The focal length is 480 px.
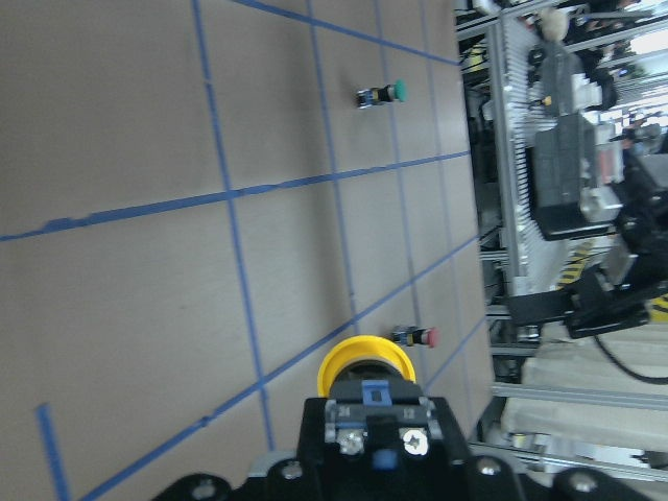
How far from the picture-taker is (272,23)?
2.192 feet

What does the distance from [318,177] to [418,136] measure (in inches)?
16.19

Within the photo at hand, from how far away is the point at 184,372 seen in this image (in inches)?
20.37

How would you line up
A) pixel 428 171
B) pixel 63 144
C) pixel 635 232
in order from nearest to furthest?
pixel 635 232, pixel 63 144, pixel 428 171

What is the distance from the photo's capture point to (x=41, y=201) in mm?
404

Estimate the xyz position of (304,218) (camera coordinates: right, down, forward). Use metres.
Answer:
(-0.048, -0.050, 0.709)

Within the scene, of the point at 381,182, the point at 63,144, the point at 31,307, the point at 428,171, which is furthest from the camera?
the point at 428,171

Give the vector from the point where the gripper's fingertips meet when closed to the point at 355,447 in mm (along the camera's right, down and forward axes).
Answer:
(-8, -9, -40)

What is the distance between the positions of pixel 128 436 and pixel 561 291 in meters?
0.404

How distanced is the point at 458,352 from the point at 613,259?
95.0 cm

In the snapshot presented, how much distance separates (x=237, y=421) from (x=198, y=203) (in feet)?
0.861

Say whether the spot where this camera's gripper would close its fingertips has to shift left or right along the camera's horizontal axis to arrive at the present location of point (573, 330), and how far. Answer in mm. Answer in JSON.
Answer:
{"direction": "right", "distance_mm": 152}

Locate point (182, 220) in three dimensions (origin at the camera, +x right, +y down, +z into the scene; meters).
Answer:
(-0.168, -0.035, 0.525)

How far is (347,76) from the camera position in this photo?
0.827m

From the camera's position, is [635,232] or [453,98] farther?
[453,98]

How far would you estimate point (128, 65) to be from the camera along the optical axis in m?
0.480

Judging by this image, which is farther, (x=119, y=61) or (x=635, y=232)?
(x=119, y=61)

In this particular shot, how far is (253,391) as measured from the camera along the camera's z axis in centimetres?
60.3

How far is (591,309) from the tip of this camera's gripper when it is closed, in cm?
23.5

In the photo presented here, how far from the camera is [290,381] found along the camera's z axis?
66.5 centimetres

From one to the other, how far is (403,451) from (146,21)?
0.522 metres

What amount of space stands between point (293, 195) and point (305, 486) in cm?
60.6

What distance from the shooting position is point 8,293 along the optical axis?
0.379 metres

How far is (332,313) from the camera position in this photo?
0.762 m

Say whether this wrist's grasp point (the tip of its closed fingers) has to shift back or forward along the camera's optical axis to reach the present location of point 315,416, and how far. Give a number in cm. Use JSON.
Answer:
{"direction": "back", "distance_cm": 3.0}

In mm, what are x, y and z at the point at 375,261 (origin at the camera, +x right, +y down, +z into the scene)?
(70, 16, 883)

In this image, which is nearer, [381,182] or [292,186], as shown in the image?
[292,186]
